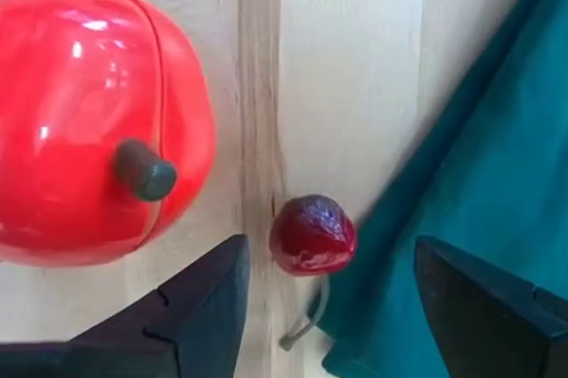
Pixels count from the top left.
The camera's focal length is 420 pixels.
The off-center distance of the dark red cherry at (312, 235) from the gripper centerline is 0.008m to the left.
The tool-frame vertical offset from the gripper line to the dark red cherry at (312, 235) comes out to 0.003m up.
